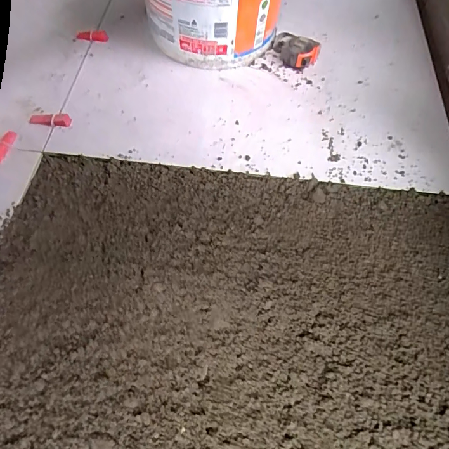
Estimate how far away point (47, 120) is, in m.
0.657
